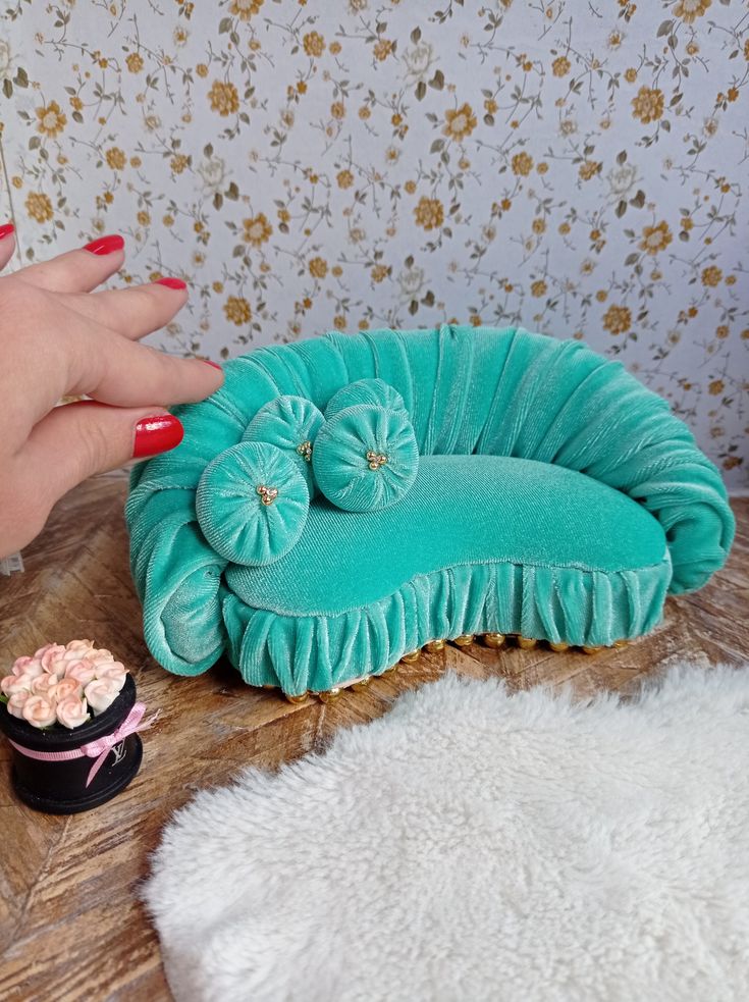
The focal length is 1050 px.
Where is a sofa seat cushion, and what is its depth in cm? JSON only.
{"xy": [449, 572], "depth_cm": 37.9}
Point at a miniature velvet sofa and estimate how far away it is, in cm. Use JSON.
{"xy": [415, 505], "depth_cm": 38.0}
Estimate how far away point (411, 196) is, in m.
0.517
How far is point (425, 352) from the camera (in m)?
0.416
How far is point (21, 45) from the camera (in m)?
0.491
